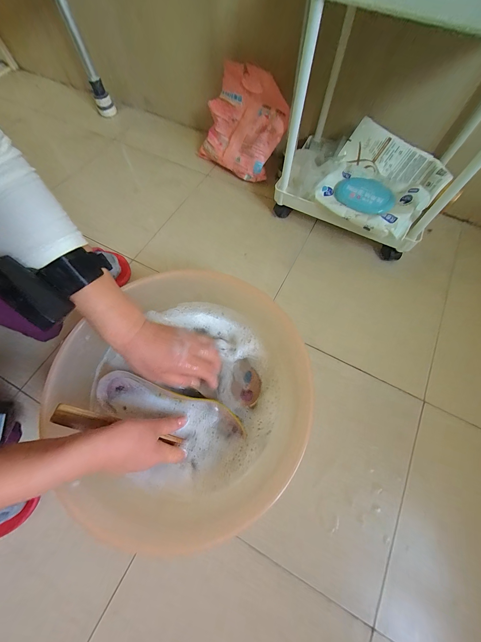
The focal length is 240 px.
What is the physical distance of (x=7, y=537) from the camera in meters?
0.33

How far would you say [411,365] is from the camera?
0.45 metres

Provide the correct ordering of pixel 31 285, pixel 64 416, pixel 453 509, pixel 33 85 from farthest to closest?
pixel 33 85 > pixel 453 509 > pixel 64 416 > pixel 31 285

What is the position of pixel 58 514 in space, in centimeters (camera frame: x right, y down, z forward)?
(-25.4, 27.1, 34.1)

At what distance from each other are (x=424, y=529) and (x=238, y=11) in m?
0.93

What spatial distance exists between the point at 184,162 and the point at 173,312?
0.47 metres

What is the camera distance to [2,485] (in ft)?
0.63

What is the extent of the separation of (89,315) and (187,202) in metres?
0.43

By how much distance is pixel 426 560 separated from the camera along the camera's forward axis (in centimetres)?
32.8

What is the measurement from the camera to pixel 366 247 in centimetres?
50.3

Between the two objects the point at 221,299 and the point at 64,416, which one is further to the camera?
the point at 221,299

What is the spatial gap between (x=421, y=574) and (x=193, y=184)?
0.82m

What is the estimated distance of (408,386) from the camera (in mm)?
424

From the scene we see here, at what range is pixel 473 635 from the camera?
0.30 m

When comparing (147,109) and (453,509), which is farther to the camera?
(147,109)

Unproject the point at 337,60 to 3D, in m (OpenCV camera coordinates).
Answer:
(0.192, -0.516, 0.482)

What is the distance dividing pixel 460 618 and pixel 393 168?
0.69m

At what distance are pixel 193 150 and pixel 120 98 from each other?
0.32 metres

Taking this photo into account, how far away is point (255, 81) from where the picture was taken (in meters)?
0.52

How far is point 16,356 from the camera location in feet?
1.52

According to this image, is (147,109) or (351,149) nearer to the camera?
(351,149)

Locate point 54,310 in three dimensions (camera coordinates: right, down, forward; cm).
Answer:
(-17.7, -1.0, 23.2)

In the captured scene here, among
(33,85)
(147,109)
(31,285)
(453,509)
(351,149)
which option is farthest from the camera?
(33,85)
